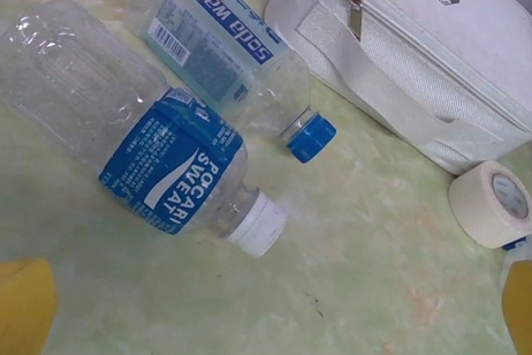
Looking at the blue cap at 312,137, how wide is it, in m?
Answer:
0.018 m
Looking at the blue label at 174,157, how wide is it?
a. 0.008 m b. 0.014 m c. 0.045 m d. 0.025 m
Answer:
c
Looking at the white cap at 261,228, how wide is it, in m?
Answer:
0.020 m
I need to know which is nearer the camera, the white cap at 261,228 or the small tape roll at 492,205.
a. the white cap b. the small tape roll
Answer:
a
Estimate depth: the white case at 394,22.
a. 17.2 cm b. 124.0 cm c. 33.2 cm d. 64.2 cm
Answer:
c
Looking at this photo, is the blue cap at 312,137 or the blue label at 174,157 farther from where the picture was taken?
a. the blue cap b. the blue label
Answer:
a
